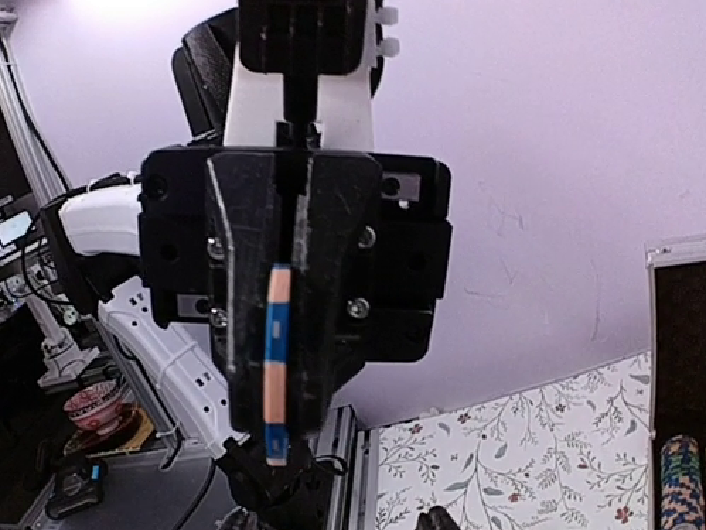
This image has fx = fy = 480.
The surface at 640,253 sits 0.575 metres from the camera.
Of the surface at 494,296 and the surface at 423,506, the one farther from the camera is the surface at 494,296.
Relative to the camera, the surface at 618,296 sits at a depth of 0.598 metres.
Seen from the camera, the surface at 338,180 lies at a depth of 0.121 metres.
The camera is separated from the surface at 460,436 by 0.549 metres.
